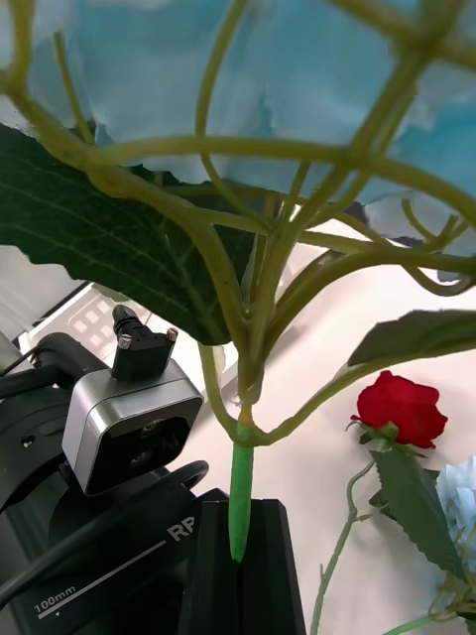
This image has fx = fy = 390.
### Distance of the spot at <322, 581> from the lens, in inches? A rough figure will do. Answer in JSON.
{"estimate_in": 14}

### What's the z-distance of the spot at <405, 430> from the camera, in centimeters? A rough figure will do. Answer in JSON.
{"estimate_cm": 36}

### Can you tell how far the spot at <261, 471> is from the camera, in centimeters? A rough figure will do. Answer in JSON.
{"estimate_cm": 45}

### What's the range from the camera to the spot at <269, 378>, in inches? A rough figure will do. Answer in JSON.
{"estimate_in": 21}

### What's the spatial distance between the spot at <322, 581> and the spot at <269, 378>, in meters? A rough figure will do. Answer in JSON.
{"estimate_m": 0.24}

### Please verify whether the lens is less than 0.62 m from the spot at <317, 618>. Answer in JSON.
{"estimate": true}

